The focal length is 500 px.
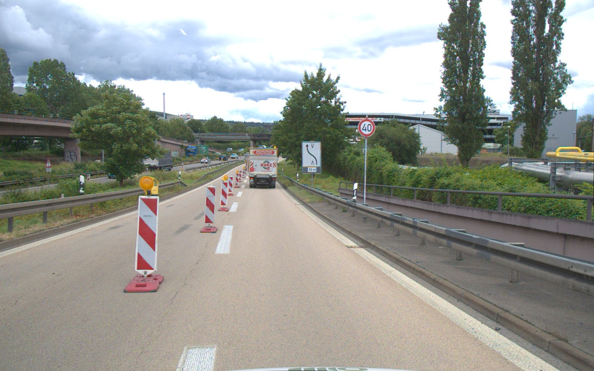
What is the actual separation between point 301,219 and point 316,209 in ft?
12.3

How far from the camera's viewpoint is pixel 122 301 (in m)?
6.40

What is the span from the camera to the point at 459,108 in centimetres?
6338

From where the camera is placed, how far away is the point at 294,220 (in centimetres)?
1888

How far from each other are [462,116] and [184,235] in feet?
186

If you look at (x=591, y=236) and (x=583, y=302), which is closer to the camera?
(x=583, y=302)

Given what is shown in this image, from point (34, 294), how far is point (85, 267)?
2110mm

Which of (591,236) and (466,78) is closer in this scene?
(591,236)

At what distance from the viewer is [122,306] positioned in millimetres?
6134

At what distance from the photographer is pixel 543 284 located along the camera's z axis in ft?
22.4

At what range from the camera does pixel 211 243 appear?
479 inches

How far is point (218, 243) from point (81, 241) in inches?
131

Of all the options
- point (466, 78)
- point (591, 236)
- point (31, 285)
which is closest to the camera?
point (591, 236)

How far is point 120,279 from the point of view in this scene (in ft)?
25.5

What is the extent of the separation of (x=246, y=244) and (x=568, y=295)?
24.5 ft

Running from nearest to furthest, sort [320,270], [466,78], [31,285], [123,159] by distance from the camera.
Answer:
[31,285] < [320,270] < [123,159] < [466,78]

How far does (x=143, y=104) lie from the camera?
1563 inches

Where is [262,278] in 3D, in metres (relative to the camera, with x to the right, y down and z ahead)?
(-0.64, 1.47, 8.06)

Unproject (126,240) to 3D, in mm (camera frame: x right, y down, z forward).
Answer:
(-4314, 1370, 12328)

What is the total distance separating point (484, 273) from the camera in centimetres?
778

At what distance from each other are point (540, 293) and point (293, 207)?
1959 cm

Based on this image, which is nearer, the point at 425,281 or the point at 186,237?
the point at 425,281

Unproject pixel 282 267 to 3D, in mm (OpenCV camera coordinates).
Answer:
(-345, 1468, 9040)
